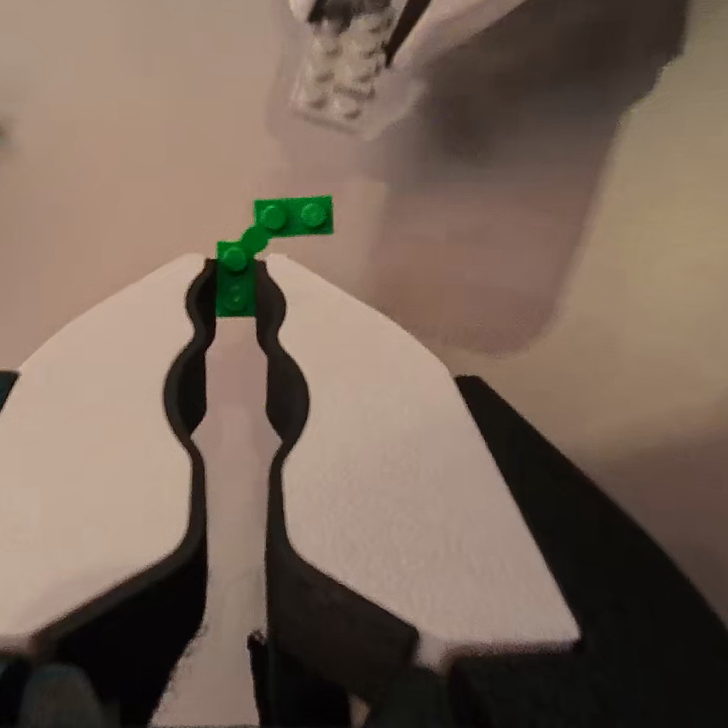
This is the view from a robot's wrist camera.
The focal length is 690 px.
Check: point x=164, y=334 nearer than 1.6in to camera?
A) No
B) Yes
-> A
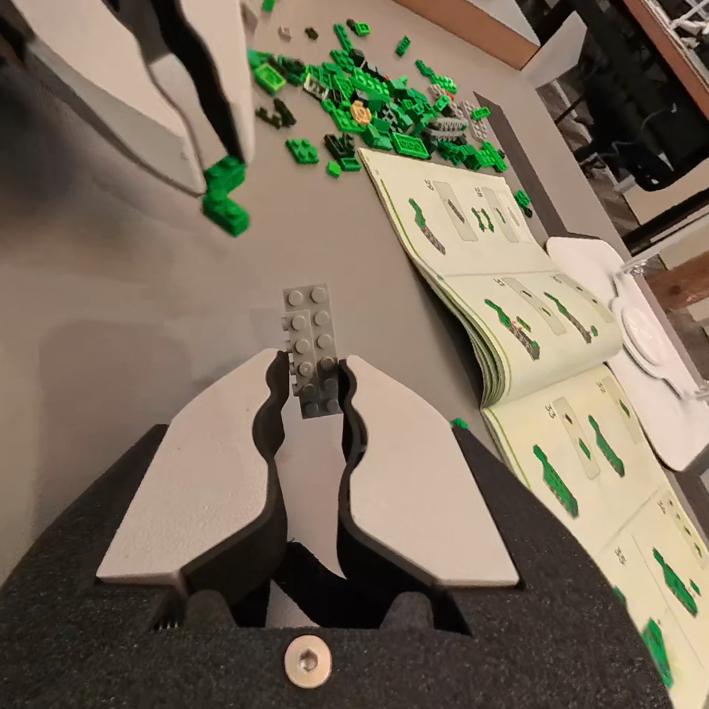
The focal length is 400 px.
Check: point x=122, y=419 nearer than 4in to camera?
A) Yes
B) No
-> B
